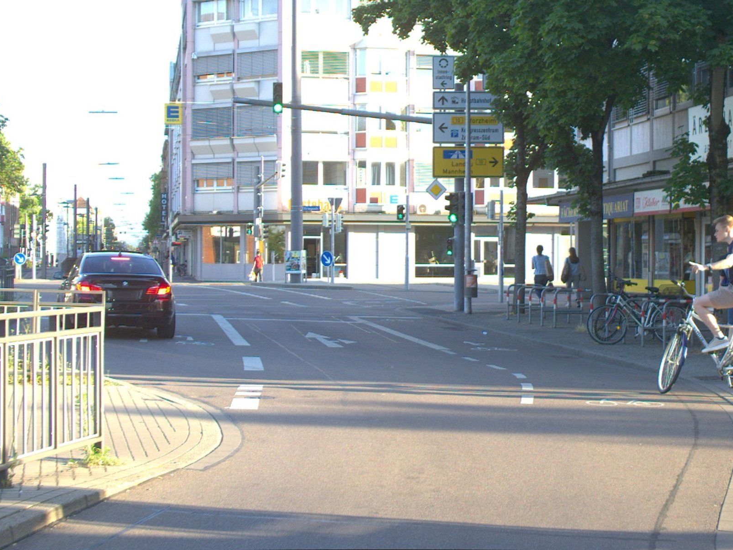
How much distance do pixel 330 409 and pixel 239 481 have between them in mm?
4618

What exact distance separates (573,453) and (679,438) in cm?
143

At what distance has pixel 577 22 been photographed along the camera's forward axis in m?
21.2

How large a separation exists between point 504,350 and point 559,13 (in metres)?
6.41

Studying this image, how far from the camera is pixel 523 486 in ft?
32.6

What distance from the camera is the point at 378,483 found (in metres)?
9.99

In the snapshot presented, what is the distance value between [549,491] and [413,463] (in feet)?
4.44

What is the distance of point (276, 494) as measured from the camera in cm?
947

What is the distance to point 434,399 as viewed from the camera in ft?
51.7

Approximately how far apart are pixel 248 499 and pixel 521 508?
5.23ft

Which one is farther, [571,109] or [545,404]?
[571,109]

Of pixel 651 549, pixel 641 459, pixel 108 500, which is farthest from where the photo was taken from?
pixel 641 459

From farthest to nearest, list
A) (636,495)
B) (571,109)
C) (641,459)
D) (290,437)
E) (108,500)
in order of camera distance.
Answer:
1. (571,109)
2. (290,437)
3. (641,459)
4. (636,495)
5. (108,500)

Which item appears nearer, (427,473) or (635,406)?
(427,473)

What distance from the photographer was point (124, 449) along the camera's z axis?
11.0 m

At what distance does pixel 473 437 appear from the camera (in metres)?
12.6

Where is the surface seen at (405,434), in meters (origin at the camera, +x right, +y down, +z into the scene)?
(0.31, 1.27, 12.64)

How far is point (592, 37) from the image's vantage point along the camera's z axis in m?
21.3

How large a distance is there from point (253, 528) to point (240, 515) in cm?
36

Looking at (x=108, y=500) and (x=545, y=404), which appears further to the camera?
(x=545, y=404)

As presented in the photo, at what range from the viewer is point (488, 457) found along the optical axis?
1130cm

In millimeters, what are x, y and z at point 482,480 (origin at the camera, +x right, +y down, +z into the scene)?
(752, 1326, 10222)

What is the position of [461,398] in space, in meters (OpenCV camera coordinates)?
(0.97, 1.25, 16.08)
